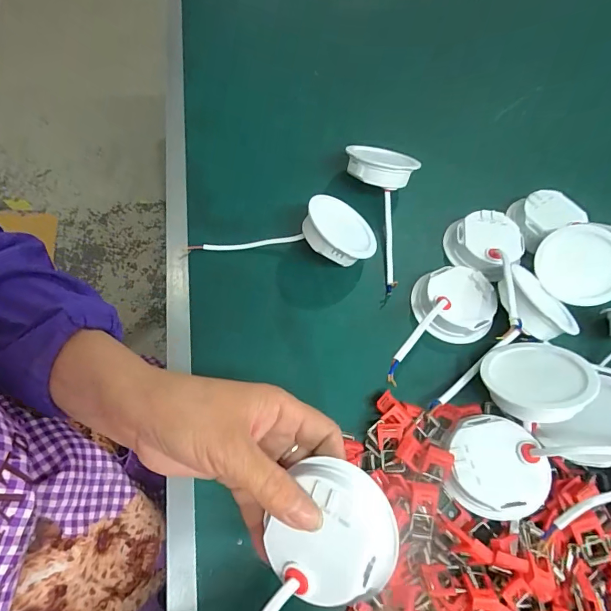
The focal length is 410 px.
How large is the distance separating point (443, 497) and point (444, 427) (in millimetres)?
51

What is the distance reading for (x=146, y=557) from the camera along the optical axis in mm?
294

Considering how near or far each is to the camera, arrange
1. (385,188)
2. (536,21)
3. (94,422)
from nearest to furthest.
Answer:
1. (94,422)
2. (385,188)
3. (536,21)

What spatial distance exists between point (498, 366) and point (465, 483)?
9.6 cm

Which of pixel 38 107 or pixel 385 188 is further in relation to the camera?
pixel 38 107

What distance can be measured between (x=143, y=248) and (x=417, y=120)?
842mm

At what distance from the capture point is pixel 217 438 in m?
0.19

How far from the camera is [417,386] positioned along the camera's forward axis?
34.7 centimetres

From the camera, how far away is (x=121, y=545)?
28.4 centimetres

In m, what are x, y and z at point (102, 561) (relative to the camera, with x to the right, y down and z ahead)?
(-0.148, 0.187, 0.273)

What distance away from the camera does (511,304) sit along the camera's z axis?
0.35m

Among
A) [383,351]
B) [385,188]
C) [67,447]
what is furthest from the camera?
[385,188]

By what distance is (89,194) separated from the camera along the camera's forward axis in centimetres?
134.0

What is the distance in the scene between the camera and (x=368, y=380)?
34.0 centimetres

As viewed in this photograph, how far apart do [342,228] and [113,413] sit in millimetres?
244

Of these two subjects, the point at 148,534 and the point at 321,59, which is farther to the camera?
the point at 321,59

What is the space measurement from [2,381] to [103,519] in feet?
0.41

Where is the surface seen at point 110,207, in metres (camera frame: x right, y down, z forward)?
(-0.665, -0.329, 1.332)

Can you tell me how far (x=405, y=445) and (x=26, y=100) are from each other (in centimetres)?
172.4

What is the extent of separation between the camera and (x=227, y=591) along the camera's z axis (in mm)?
266

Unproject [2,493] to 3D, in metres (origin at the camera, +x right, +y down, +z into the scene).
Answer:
(-0.154, 0.096, 0.187)

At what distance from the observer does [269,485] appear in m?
0.19

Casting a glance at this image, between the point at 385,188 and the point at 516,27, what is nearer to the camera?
the point at 385,188
